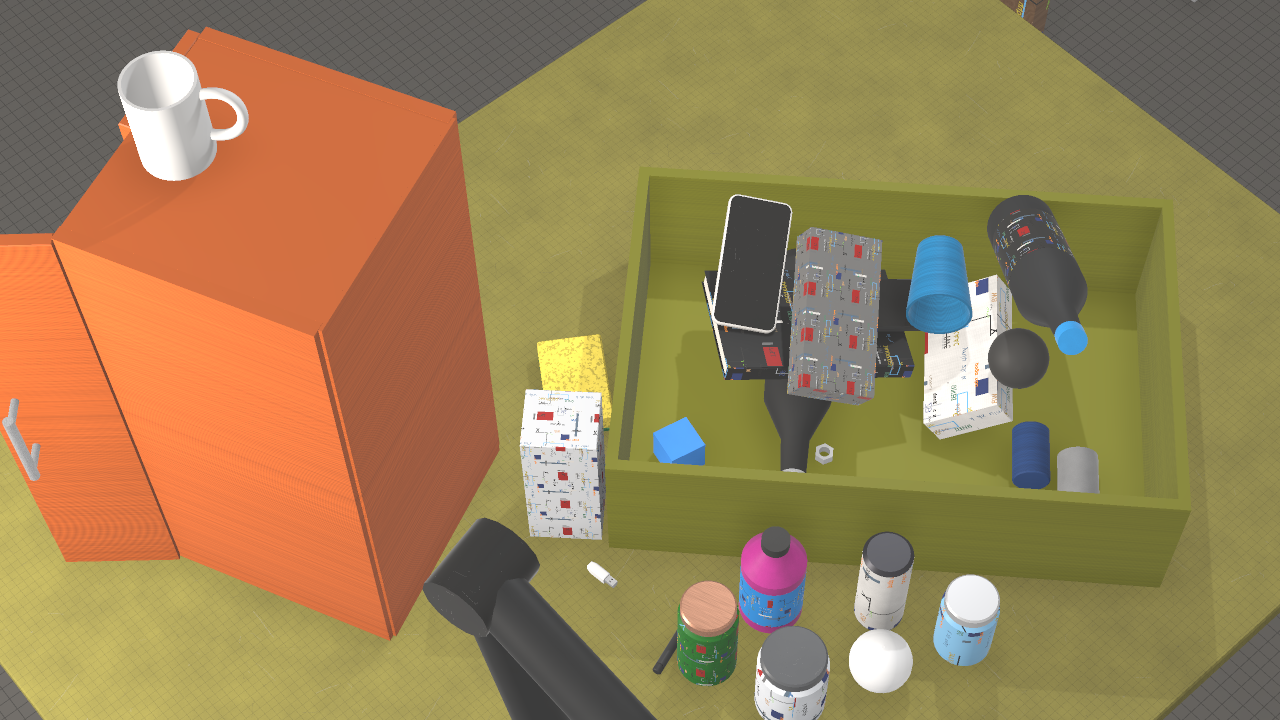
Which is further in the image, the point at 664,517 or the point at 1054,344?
the point at 1054,344

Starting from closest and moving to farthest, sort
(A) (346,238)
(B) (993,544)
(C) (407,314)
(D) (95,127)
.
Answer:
(A) (346,238) → (C) (407,314) → (B) (993,544) → (D) (95,127)

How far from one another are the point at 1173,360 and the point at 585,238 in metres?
0.722

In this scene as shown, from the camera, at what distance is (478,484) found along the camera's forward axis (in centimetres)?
239.5

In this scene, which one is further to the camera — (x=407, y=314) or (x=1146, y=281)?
(x=1146, y=281)

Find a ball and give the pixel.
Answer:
(880, 661)

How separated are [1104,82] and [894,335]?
21.56 inches

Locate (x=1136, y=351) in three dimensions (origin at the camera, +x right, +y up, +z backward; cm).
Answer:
(57.7, 1.0, -248.5)

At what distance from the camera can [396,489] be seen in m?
2.135

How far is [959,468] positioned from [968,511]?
186mm

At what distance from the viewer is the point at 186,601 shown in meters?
2.326

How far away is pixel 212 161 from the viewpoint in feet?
6.286

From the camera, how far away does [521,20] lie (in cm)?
403.2

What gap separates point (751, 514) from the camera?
2266 millimetres

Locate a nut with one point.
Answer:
[824,449]

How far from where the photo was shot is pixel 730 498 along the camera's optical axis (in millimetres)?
2242

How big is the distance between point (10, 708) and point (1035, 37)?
1.824 metres

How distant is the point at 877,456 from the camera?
2.412 meters

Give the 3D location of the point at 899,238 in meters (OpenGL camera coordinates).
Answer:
(0.301, 0.141, -2.481)
